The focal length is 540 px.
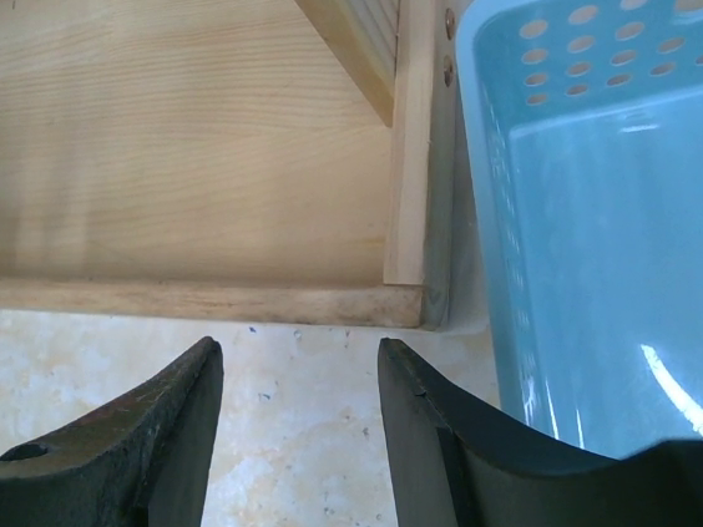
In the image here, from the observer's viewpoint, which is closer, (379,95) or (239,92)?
(379,95)

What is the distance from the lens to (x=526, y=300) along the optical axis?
0.231 m

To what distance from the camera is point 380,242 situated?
25.4 centimetres

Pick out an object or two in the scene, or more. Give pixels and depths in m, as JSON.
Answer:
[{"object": "blue basket", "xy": [661, 257], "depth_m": 0.219}]

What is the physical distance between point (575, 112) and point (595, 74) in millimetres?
29

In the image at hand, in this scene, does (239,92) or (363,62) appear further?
(239,92)

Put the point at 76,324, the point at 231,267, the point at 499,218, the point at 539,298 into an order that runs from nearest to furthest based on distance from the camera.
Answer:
the point at 499,218 → the point at 539,298 → the point at 231,267 → the point at 76,324

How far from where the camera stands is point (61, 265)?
1.043 feet

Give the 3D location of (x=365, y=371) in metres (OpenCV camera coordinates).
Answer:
(0.006, 0.051, 0.252)

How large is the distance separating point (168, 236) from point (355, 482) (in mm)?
164

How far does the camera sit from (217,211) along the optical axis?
28.8 centimetres

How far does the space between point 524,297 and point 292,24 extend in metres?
0.184

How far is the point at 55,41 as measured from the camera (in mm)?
345

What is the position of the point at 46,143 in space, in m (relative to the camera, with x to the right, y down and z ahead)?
(-0.197, -0.077, 0.335)

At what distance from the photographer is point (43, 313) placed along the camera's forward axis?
0.322 m

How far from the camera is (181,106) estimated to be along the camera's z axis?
303 millimetres

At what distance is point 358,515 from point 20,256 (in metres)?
0.261

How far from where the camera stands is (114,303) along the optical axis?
24.2 centimetres
